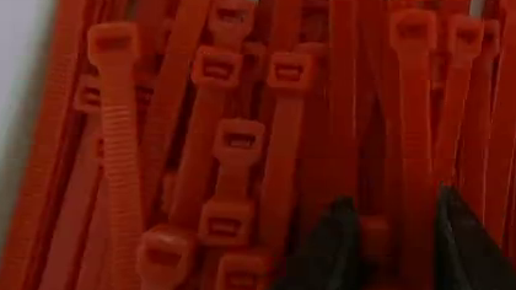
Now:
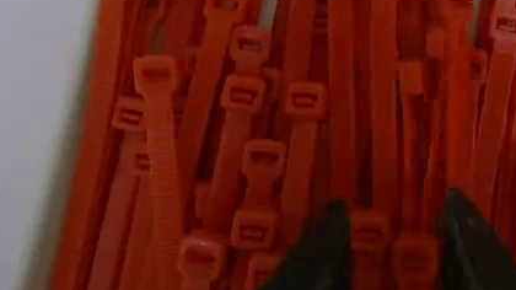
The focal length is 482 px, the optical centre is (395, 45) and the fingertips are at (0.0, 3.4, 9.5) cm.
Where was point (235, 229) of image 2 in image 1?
[203, 222]
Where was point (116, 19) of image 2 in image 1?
out of view
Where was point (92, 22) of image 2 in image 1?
out of view
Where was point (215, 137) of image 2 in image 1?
[186, 118]
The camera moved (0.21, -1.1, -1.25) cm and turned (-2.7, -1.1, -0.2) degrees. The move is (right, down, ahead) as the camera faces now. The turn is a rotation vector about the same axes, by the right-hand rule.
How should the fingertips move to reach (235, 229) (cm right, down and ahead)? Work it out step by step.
In image 1: (203, 222)
Lens distortion: small
Without the rotation = (203, 222) rotated by (2.7, 1.1, 0.2) degrees = (216, 195)
Shift in y = 195 − 229 = -34 px
Pixels from centre = 195 − 45 = 150 px
Depth = (focal length × move down − pixels from centre × move ahead) / shift = (482 × (-1.1) − 150 × (-1.25)) / (-34) = (-530.2 − (-187.5)) / (-34) = -342.7 / (-34) = 10.1 cm
Right of the camera = (x − centre x) × depth / focal length = (235 − 395) × 10.1 / 482 = -3.4 cm
Down from the camera = (y − centre y) × depth / focal length = (229 − 45) × 10.1 / 482 = 3.9 cm
From the fingertips = (right, down, depth) − fingertips = (-3.4, 3.9, 10.1) − (0.0, 3.4, 9.5) = (-3.4, 0.5, 0.6) cm
Between the fingers? maybe
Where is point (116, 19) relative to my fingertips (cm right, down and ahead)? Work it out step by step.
In image 1: out of view, so can't triangulate
Depth ≈ 11.0 cm
Right of the camera = (x − centre x) × depth / focal length = (116 − 395) × 11.0 / 482 = -6.4 cm
Down from the camera = (y − centre y) × depth / focal length = (19 − 45) × 11.0 / 482 = -0.6 cm
From the fingertips = (right, down, depth) − fingertips = (-6.4, -0.6, 11.0) − (0.0, 3.4, 9.5) = (-6.4, -4.0, 1.5) cm
Between the fingers? no
